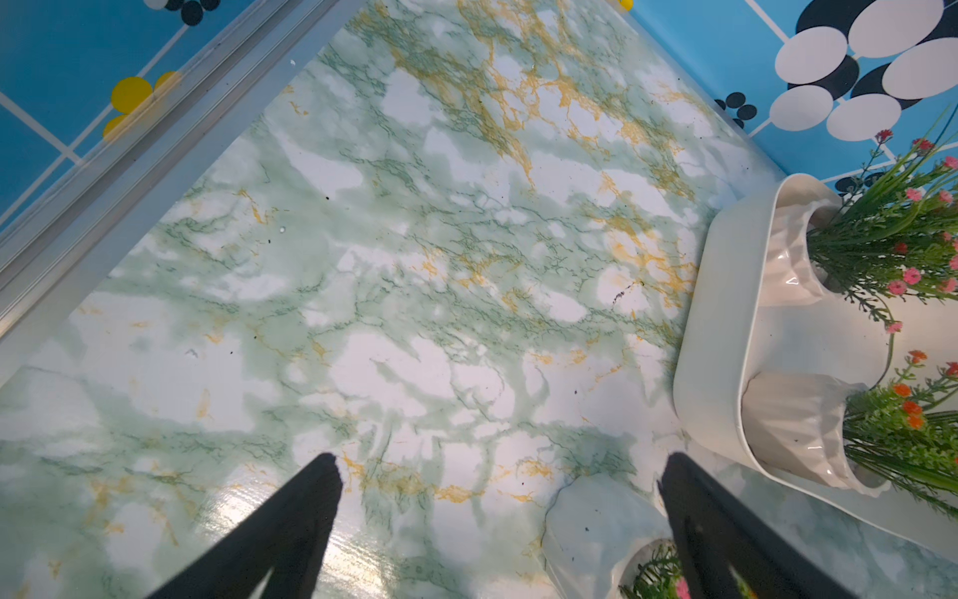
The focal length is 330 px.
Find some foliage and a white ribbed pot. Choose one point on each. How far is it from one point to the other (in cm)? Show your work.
Foliage: at (893, 450), depth ≈ 24.9 cm
White ribbed pot: at (793, 406), depth ≈ 29.7 cm
Difference across the image ≈ 3.5 cm
Depth difference = 29.7 - 24.9 = 4.8 cm
Total distance = √(difference across the image² + depth difference²) = √(3.5² + 4.8²) = 5.9 cm
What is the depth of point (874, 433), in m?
0.255
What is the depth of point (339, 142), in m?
0.256
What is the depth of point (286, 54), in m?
0.261
